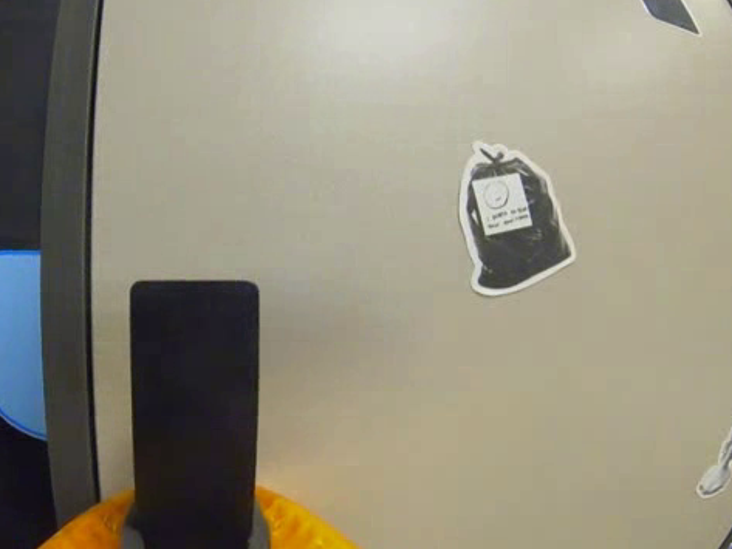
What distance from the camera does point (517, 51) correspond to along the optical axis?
0.184 m

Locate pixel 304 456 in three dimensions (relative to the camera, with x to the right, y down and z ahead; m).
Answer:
(-0.016, 0.066, 0.150)

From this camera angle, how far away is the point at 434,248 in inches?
6.50

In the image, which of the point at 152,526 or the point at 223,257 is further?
the point at 223,257

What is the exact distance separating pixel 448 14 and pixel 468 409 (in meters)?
0.168

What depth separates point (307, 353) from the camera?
15.1 cm

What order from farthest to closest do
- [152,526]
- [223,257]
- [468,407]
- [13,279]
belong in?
[13,279] → [468,407] → [223,257] → [152,526]

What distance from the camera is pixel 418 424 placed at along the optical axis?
161 mm

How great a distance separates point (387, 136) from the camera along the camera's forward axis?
163 millimetres

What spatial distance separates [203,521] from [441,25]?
20.3 cm

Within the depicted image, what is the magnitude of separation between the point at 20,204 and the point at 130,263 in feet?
1.785

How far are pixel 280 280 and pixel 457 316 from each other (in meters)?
0.061

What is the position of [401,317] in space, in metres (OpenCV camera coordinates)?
(0.012, 0.016, 0.160)

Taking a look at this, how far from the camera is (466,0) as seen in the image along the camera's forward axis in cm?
18.0

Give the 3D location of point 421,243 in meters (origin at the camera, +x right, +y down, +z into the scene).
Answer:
(0.019, -0.011, 0.164)

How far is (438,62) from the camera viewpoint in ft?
0.564

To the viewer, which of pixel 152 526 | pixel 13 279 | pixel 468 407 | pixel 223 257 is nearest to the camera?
pixel 152 526

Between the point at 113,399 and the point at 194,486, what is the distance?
5.3 centimetres

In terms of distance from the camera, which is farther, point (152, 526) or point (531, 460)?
point (531, 460)

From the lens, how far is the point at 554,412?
0.583ft

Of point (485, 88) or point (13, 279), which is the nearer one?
point (485, 88)

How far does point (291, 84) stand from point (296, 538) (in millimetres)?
155

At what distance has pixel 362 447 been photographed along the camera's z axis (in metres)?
0.155
